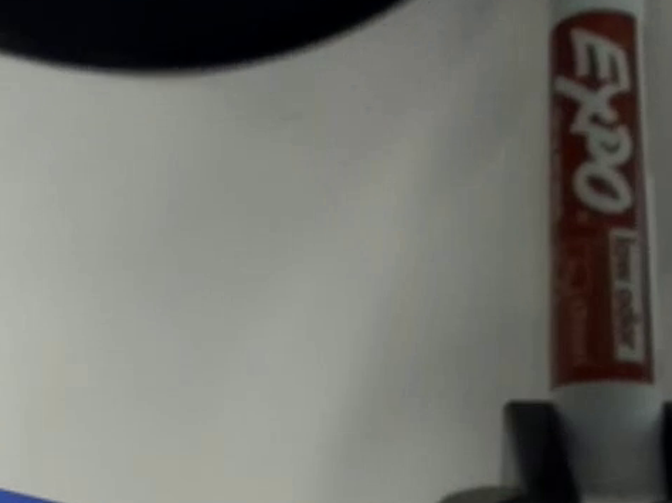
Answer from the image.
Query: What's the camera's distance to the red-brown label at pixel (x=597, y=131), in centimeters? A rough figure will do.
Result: 18 cm
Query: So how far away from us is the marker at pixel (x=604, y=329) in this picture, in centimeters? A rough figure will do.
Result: 17 cm
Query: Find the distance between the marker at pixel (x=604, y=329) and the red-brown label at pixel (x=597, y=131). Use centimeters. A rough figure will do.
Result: 4 cm
